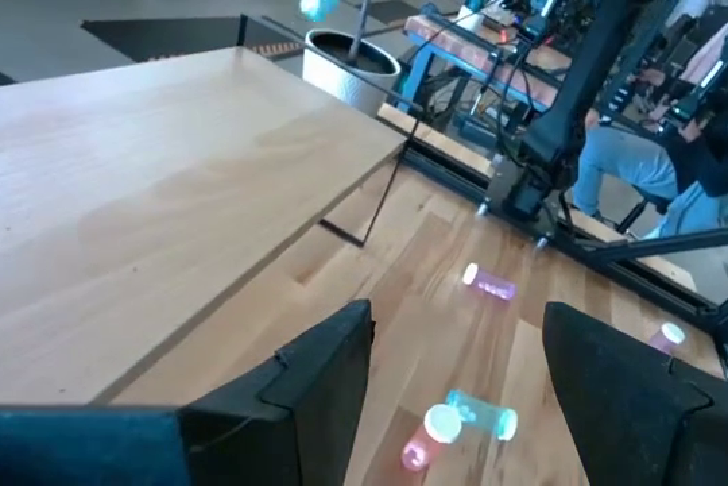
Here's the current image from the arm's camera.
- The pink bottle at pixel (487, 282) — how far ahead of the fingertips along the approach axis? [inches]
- The pink bottle at pixel (487, 282): 15.7 inches.
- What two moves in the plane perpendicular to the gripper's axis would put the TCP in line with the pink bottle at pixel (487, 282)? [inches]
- Move the gripper 2.5 inches right and 6.7 inches down.
